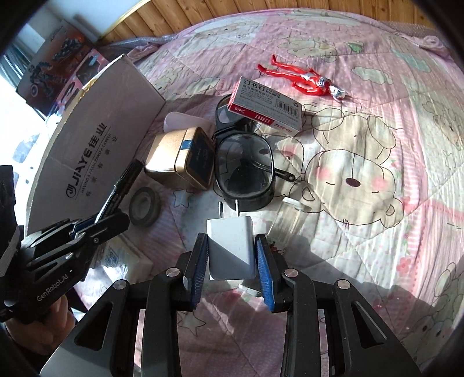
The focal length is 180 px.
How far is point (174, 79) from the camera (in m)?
0.30
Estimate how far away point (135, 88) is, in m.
0.21
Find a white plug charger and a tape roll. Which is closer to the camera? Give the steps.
White plug charger: at (232, 246), depth ≈ 11.0 cm
Tape roll: at (145, 206), depth ≈ 19.6 cm
Depths: 11.0 < 19.6
Answer: white plug charger
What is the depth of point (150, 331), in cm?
4.3
